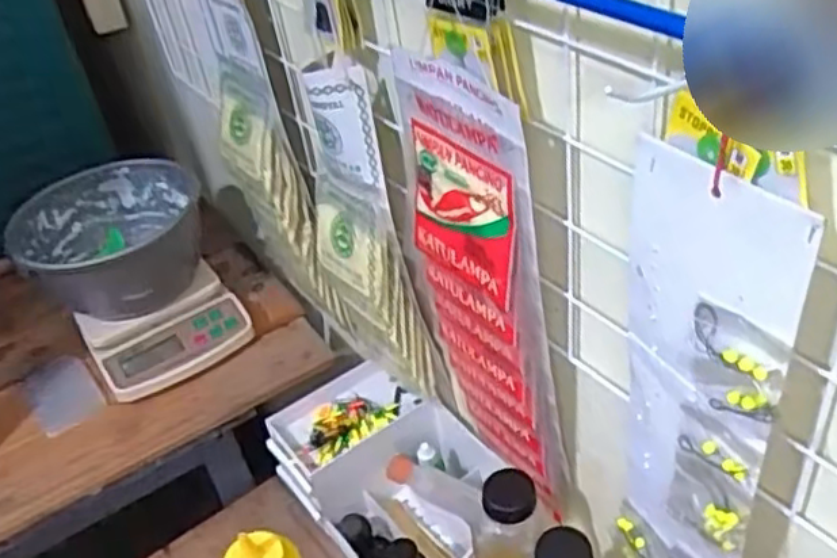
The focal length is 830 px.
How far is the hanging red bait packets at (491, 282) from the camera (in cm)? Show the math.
Edge pixels: (394, 51), (562, 517)
Real span ≈ 35.6 cm
Span in the image = sqrt((562 - 394)^2 + (517 - 51)^2) = 495 px
Distance from the camera = focal length * real span / span in the image = 830 * 35.6 / 495 = 59.7 cm
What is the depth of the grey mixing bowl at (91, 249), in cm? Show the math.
Edge pixels: (4, 239), (200, 239)
Real span ≈ 22.2 cm
Span in the image = 200 - 4 = 196 px
Distance from the camera = focal length * real span / span in the image = 830 * 22.2 / 196 = 94.0 cm
